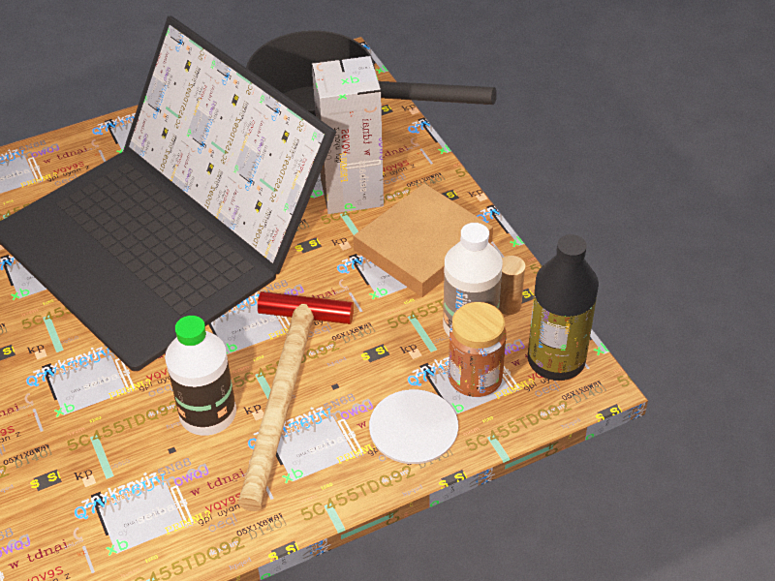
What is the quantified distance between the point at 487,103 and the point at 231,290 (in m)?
0.397

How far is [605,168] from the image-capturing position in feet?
9.785

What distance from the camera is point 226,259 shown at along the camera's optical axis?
1502 mm

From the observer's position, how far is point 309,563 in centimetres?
227.7

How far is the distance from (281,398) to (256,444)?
0.209 ft

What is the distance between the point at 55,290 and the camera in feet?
4.830

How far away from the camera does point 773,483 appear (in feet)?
7.793

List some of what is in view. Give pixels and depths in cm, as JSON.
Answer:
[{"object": "bottle", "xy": [471, 272], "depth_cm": 134.1}, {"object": "jar", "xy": [477, 350], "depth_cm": 130.8}]

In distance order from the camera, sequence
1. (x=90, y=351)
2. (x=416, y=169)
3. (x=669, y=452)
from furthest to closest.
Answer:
(x=669, y=452) → (x=416, y=169) → (x=90, y=351)

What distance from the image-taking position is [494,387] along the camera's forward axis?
136.3cm

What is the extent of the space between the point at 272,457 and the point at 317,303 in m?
0.213

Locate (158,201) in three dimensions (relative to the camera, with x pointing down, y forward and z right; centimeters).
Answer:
(-11.3, 157.1, -29.2)

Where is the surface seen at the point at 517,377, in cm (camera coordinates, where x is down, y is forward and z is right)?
(9.8, 138.8, 14.7)

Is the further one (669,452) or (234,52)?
(234,52)

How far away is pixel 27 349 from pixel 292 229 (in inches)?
13.26

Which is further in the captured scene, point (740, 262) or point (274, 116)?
point (740, 262)

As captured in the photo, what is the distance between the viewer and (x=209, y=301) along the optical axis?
1.457 m

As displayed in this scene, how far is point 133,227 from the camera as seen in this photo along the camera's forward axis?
1541 millimetres
